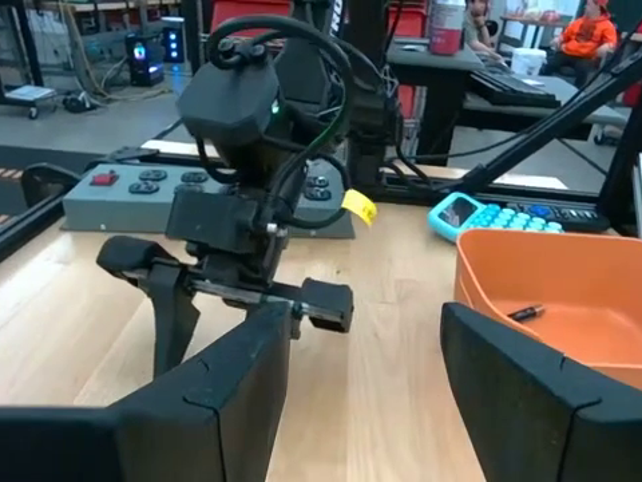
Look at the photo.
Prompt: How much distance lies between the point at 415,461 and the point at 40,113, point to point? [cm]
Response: 440.9 cm.

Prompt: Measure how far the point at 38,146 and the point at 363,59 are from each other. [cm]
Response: 333.3 cm.

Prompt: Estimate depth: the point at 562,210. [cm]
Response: 59.6 cm.

